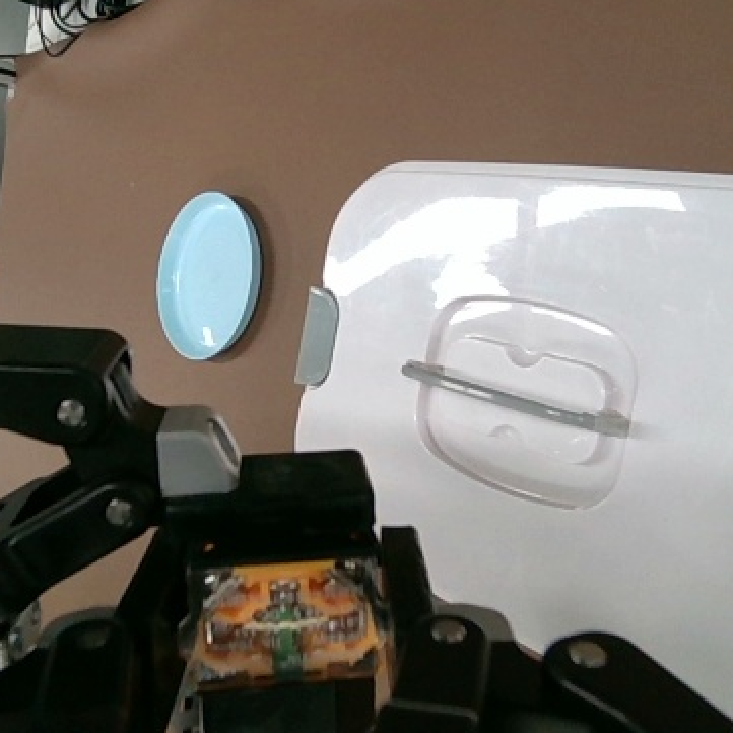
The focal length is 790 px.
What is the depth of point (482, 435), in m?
0.413
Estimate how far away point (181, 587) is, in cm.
14.5
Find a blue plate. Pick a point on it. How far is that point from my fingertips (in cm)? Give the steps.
Where the fingertips would meet: pixel (285, 567), depth ≈ 16.4 cm
Blue plate: pixel (208, 273), depth ≈ 86.4 cm
Forward = object depth − fingertip depth = 86.4 − 16.4 = 70.0 cm
Right of the fingertips ≈ -13.1 cm
Down from the fingertips ≈ -6.9 cm
Distance = √(forward² + right² + down²) = √(70.0² + (-13.1)² + (-6.9)²) = 71.5 cm
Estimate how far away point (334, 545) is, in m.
0.132
